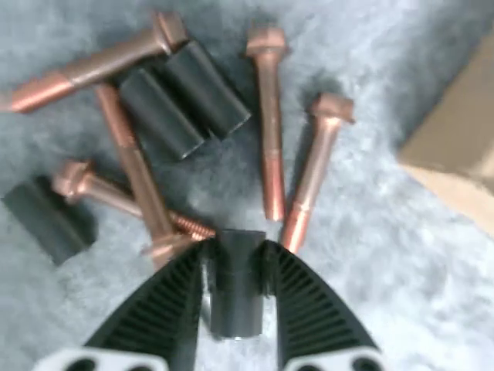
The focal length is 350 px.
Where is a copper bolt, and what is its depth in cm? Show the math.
Location: (266, 45)
Edge pixels: (266, 27), (266, 217)
Span in pixels = 217 - 27 = 190 px
Physical span ≈ 7.2 cm
Distance from the camera = focal length * physical span / span in pixels = 350 * 7.2 / 190 = 13.3 cm
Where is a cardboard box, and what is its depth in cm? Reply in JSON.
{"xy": [448, 154], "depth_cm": 11.9}
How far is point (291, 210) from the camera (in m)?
0.146
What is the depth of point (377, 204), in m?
0.150
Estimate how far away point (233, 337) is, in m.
0.114
